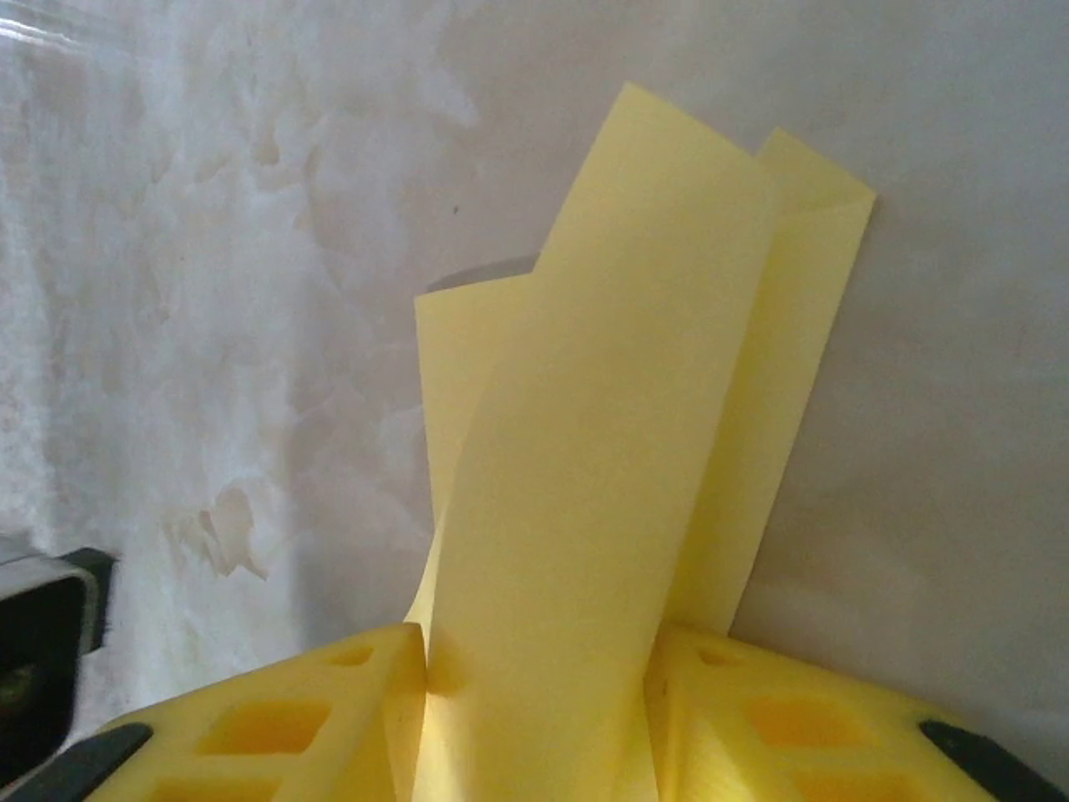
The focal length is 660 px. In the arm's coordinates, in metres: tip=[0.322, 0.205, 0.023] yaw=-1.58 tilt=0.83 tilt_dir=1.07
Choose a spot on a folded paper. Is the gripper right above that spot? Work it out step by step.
Folded paper: at (618, 450)
Where the gripper would land: (539, 656)
Gap right in the image ≈ 0.011 m
Gap up in the image ≈ 0.030 m
Image right, in the arm's axes = (cos(yaw), sin(yaw)) = (cos(-1.58), sin(-1.58)) = (-0.009, -1.000)
Image up, in the arm's axes = (-sin(yaw), cos(yaw)) = (1.000, -0.009)
Move = gap right × image right + gap up × image up = 0.011 × (-0.009, -1.000) + 0.030 × (1.000, -0.009) = (0.030, -0.011) m
Goal = tip + move = (0.322, 0.205) + (0.030, -0.011) = (0.352, 0.194) m
Length of the move = √(0.030² + (-0.011)²) = 0.032 m
Lined up (within 0.02 m)? 0.032 ≥ 0.02, so no
